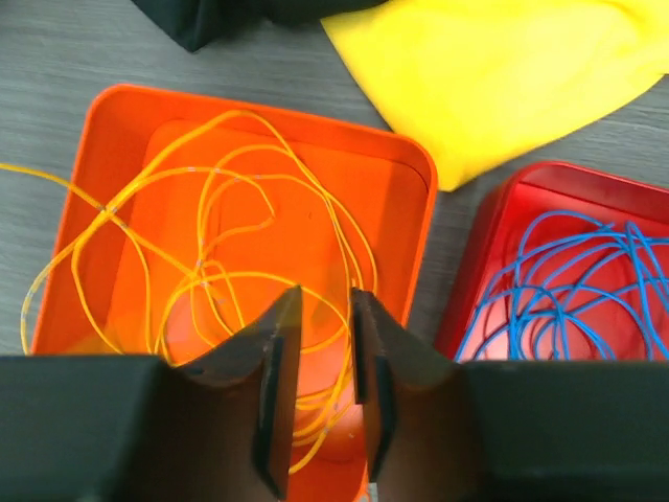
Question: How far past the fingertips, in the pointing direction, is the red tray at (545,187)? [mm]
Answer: The red tray at (545,187): 90 mm.

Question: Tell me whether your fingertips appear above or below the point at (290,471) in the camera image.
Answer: In the camera image, the fingertips are above the point at (290,471).

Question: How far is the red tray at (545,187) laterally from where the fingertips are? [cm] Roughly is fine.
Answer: For the red tray at (545,187): 12 cm right.

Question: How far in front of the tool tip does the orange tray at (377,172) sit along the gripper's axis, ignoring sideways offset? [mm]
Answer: It's 111 mm.

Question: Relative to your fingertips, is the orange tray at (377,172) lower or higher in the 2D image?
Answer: The orange tray at (377,172) is higher in the 2D image.

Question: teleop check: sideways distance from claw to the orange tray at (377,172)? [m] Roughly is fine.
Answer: 0.03 m right.

